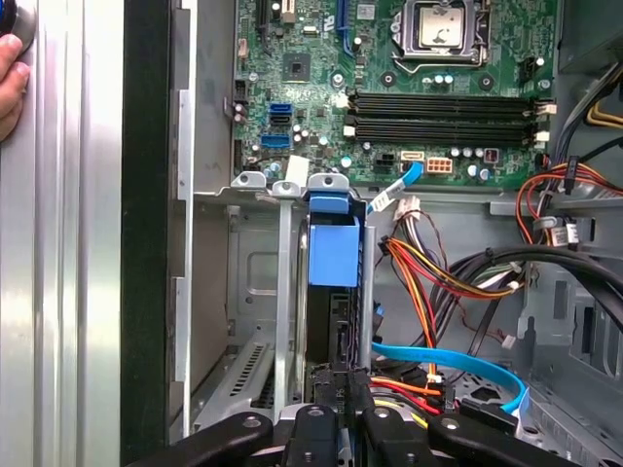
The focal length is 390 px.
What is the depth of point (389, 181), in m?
0.305
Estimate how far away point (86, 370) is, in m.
0.338
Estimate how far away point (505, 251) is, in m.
0.256
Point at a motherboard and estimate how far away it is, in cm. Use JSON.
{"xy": [366, 88], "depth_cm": 30.1}
